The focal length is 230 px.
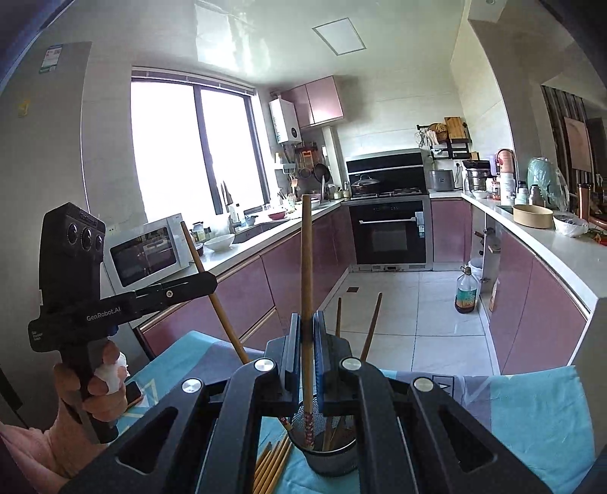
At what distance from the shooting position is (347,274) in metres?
2.577

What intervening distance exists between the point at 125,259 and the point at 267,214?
4.384 ft

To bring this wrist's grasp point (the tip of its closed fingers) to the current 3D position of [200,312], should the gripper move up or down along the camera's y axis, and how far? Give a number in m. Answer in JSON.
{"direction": "down", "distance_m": 0.160}

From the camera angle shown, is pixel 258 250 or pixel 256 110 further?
pixel 256 110

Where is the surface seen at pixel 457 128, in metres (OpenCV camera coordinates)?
(1.713, -1.508, 1.878)

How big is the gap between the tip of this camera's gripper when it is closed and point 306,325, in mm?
12

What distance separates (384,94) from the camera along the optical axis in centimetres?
213.1

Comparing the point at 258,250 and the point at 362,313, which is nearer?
the point at 258,250

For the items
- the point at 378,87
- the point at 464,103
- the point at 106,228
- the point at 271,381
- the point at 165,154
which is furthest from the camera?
the point at 378,87

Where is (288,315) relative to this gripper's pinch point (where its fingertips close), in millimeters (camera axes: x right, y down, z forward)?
(-105, 297, 1322)

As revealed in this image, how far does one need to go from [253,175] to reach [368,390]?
2.484 meters

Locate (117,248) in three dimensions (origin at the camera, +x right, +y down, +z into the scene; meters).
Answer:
(-0.742, -0.058, 0.696)

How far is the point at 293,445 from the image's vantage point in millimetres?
261

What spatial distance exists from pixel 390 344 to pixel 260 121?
2441 millimetres

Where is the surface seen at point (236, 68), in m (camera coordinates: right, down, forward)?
(-0.641, -1.794, 1.530)

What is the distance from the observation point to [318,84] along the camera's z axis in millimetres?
2171

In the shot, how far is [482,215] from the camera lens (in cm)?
131.6

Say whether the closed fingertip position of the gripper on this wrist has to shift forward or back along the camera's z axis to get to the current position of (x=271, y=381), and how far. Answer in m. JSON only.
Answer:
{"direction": "back", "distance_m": 0.054}

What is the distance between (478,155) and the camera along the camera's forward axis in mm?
1739

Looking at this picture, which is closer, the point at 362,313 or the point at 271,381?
the point at 271,381

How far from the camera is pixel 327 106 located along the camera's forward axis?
89.07 inches

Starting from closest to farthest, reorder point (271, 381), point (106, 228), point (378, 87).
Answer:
point (271, 381), point (106, 228), point (378, 87)

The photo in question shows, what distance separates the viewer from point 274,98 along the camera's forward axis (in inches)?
88.74

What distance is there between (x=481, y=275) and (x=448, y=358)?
0.701 meters

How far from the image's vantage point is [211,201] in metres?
1.770

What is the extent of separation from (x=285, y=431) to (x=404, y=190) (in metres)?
2.420

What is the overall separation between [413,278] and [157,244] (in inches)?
85.12
